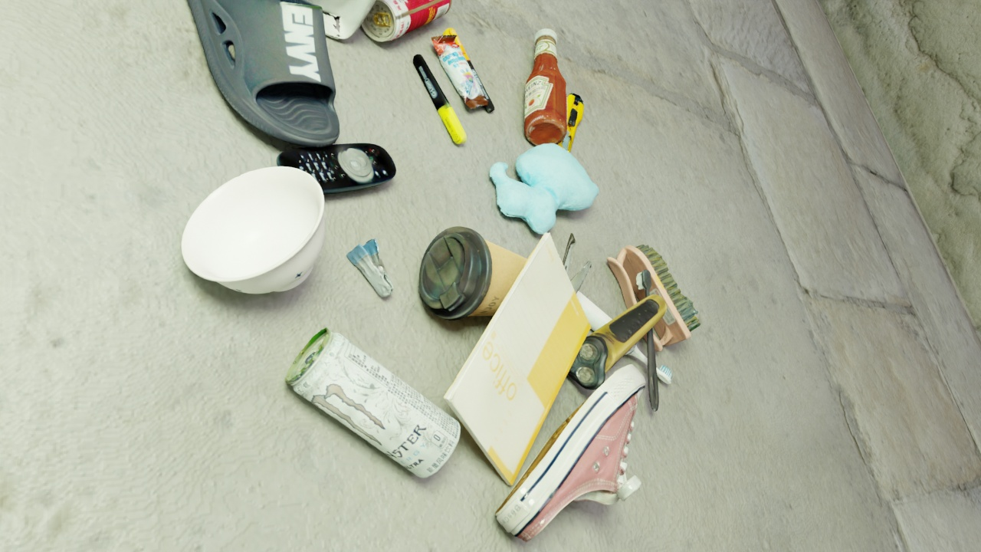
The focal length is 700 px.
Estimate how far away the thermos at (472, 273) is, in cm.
72.4
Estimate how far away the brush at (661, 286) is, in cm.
94.1
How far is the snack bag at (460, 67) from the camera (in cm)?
89.4
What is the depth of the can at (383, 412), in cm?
58.9
